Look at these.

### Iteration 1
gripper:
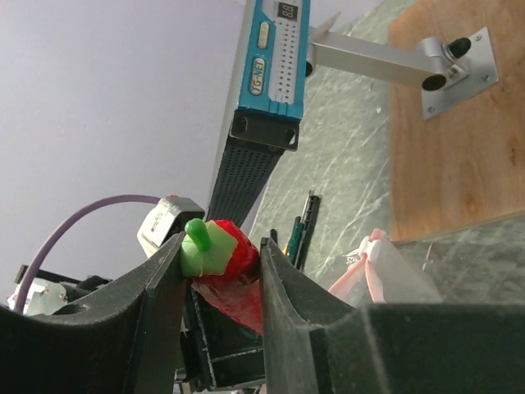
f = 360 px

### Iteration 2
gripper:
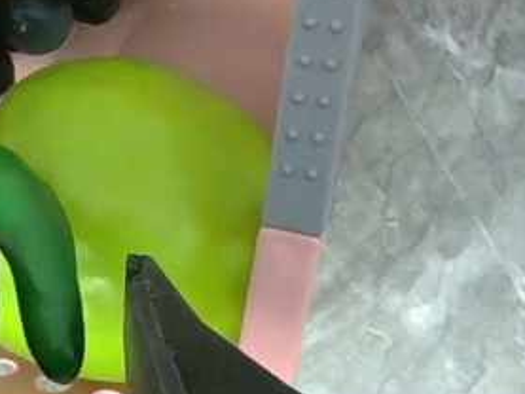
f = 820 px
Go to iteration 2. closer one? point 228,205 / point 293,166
Point 293,166.
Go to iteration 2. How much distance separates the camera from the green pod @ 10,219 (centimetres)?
16 cm.
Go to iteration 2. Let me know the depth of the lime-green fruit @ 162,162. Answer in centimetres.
18 cm.
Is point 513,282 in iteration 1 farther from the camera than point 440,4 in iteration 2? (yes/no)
Yes.
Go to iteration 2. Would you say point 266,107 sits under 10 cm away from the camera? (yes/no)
No.
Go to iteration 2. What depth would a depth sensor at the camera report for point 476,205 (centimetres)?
23 cm.
